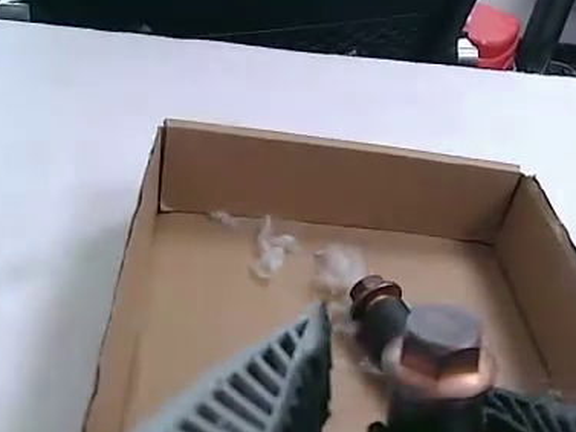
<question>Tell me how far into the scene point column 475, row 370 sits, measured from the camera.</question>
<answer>10.0 cm</answer>
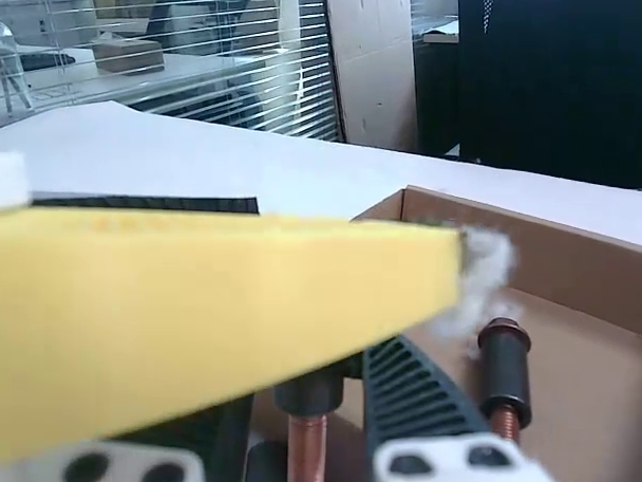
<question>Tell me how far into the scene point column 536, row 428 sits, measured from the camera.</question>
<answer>16.9 cm</answer>
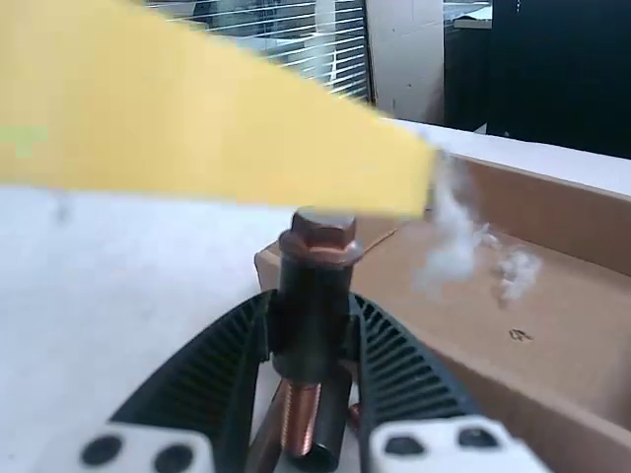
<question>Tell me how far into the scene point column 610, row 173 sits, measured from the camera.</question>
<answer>34.1 cm</answer>
